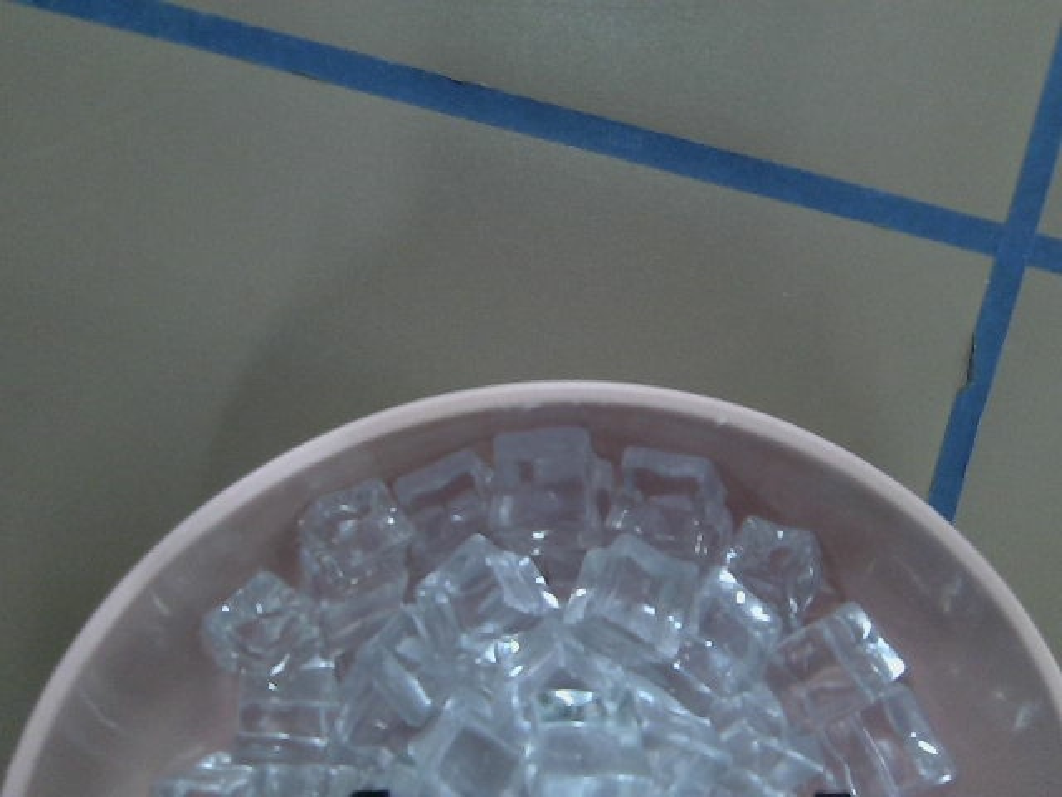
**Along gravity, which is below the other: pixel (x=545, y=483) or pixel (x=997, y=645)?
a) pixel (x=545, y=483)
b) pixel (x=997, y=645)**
a

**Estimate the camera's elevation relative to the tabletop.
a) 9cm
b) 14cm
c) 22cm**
c

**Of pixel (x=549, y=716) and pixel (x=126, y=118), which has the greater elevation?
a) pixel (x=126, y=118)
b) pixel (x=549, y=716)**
b

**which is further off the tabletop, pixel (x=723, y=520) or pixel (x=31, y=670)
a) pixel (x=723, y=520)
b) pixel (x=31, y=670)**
a

